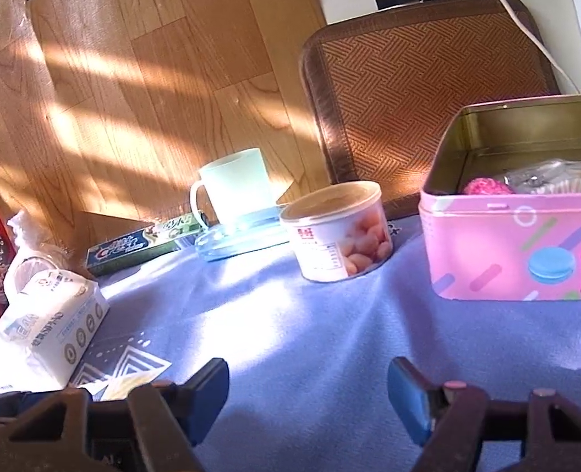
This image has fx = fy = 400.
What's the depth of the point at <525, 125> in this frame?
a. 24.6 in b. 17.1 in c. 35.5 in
b
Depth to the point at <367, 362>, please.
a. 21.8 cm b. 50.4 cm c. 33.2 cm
a
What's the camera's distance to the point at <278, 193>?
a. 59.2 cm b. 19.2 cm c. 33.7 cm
a
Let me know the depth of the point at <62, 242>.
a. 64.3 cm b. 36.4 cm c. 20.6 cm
a
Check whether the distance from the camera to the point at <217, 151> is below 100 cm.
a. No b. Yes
b
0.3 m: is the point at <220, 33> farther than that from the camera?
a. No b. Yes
b
